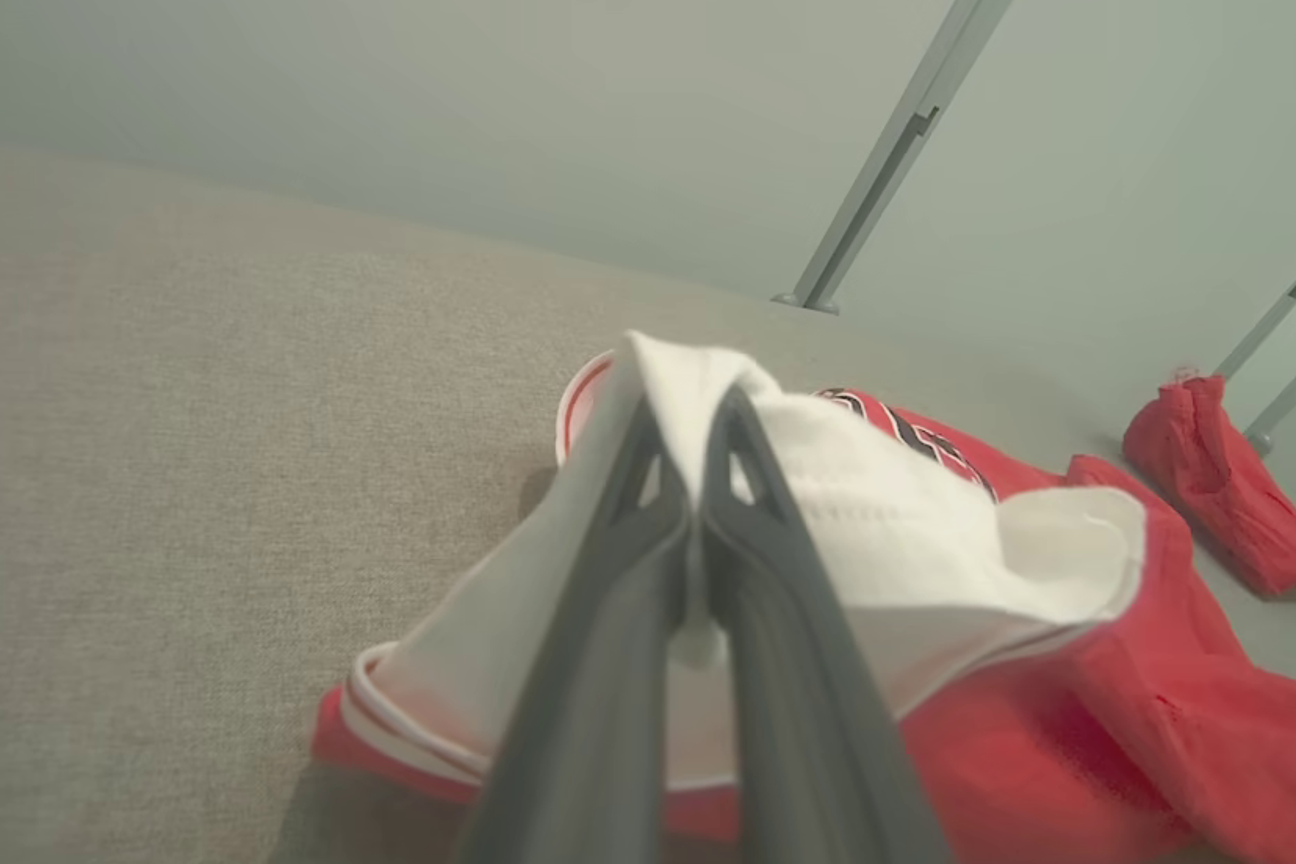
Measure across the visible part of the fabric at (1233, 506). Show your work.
True size ≈ 14.4 cm
Edge pixels: (1159, 393), (1287, 589)
Size in the image = √((1287 − 1159)² + (589 − 393)²) = 234 px
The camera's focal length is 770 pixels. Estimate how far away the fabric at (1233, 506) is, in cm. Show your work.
Distance from the camera = focal length × true size ÷ size in the image = 770 × 14.4 ÷ 234 = 47.4 cm
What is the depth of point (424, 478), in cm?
25.0
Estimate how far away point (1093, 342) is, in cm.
120.6
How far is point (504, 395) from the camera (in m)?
0.304
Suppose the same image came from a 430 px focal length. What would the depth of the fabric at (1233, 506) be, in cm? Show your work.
Distance from the camera = focal length × true size ÷ size in the image = 430 × 14.4 ÷ 234 = 26.5 cm
